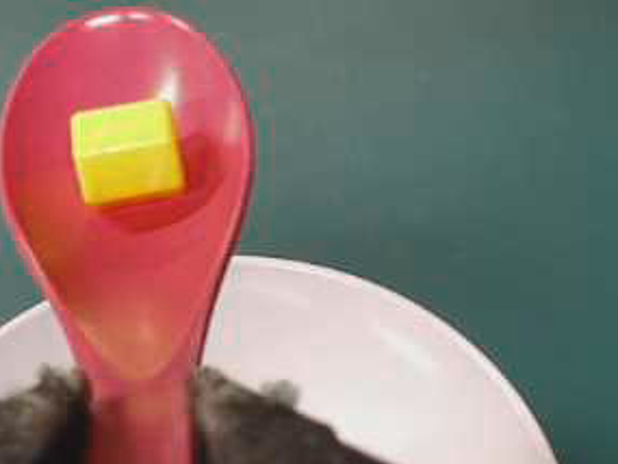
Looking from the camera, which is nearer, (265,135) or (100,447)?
(100,447)

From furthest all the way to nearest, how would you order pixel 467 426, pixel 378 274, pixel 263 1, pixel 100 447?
pixel 263 1, pixel 378 274, pixel 467 426, pixel 100 447

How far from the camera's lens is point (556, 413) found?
40.3 cm

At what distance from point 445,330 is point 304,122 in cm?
15.5

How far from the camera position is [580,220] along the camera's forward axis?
44.8 centimetres

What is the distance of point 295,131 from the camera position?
0.479 m

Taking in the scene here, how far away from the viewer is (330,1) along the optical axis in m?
0.517

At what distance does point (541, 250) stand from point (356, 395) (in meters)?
0.104

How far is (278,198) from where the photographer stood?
0.461m

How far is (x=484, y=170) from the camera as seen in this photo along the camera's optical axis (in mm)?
463

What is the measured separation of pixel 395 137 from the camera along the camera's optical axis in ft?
1.558

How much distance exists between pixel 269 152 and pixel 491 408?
16.3 cm

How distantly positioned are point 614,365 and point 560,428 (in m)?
0.027

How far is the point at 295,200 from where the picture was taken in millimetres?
460

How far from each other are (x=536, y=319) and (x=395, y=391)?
0.082 meters

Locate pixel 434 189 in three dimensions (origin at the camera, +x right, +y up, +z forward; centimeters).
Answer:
(4.0, 1.3, 45.9)

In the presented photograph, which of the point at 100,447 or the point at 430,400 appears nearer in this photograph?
the point at 100,447

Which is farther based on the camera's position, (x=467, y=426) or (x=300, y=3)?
(x=300, y=3)

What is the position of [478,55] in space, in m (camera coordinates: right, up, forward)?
(0.057, 0.060, 0.496)

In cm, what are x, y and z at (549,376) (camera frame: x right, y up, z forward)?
(6.9, -4.2, 41.1)

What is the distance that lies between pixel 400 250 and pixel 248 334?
0.305 feet

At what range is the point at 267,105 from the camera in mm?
487

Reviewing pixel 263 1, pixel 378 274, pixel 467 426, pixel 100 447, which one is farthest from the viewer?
pixel 263 1
